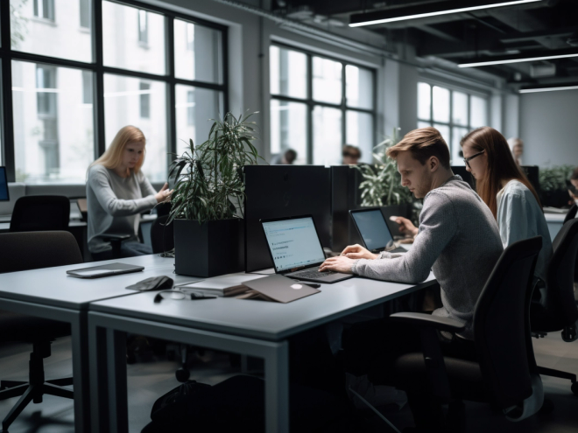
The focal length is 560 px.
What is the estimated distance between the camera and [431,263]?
1.90 meters

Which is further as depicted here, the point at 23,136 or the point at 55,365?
the point at 23,136

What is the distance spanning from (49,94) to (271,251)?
3.80m

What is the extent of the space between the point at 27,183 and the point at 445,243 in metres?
4.09

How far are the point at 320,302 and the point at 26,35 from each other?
431cm

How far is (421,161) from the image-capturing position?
6.74 ft

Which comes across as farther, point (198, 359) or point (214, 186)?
point (198, 359)

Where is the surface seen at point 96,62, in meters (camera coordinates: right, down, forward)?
(-1.81, -1.45, 5.31)

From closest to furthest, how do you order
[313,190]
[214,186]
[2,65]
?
[214,186]
[313,190]
[2,65]

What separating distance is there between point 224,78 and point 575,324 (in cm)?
502

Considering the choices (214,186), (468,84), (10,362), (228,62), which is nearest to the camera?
(214,186)

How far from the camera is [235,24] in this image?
21.4 ft

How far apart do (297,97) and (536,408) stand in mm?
6551

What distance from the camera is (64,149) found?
5.28 metres

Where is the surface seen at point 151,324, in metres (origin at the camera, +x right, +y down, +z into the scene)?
(-0.39, 0.31, 1.59)

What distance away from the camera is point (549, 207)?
20.0ft

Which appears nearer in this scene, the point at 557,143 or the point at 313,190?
the point at 313,190

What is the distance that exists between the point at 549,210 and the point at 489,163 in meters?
3.43

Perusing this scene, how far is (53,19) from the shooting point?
16.7 ft

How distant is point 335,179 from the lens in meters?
2.88

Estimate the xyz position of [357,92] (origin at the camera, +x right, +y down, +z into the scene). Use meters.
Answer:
(1.12, -2.03, 9.18)

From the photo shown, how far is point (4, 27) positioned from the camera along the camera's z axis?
4629mm

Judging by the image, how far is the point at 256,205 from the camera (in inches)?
90.4
